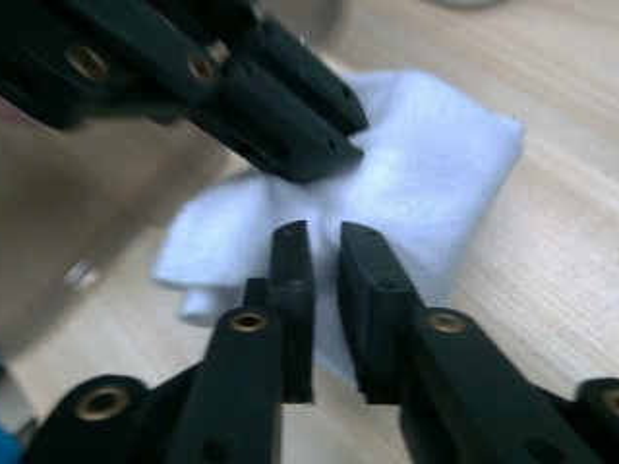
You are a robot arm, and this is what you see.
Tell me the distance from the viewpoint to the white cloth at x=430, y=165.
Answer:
About 9.0 cm
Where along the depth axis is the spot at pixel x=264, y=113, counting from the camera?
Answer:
About 10.1 cm
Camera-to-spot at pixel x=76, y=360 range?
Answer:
About 15.2 cm
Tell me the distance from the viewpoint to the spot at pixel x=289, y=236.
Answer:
About 9.0 cm
